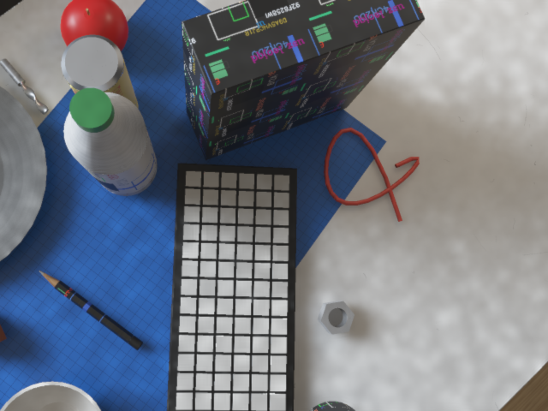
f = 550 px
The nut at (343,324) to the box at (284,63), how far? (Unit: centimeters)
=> 30.3 centimetres
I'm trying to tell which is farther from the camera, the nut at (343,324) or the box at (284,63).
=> the nut
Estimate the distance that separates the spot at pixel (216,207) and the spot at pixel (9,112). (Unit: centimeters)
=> 23.9 centimetres
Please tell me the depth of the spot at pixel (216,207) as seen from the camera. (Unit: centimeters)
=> 58.1 centimetres
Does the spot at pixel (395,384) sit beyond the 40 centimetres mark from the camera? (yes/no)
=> yes
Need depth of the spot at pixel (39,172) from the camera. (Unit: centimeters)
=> 55.4 centimetres
